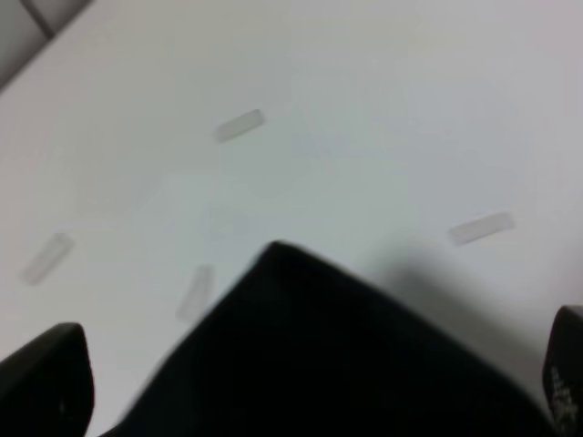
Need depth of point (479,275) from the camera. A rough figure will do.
about 26 cm
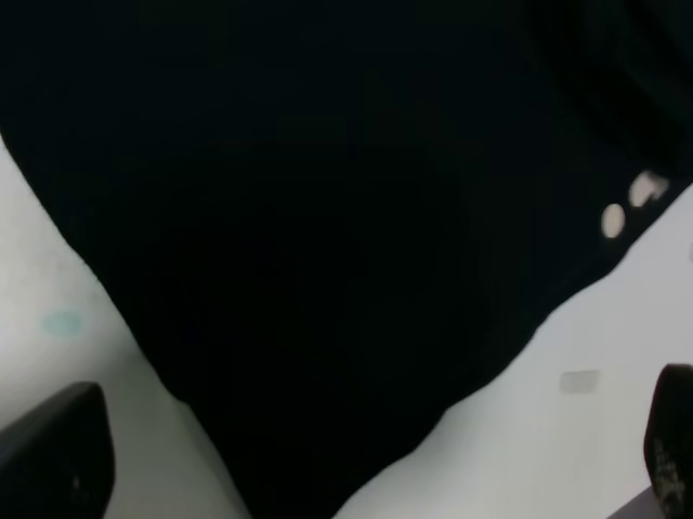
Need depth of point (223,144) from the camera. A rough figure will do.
about 18 cm
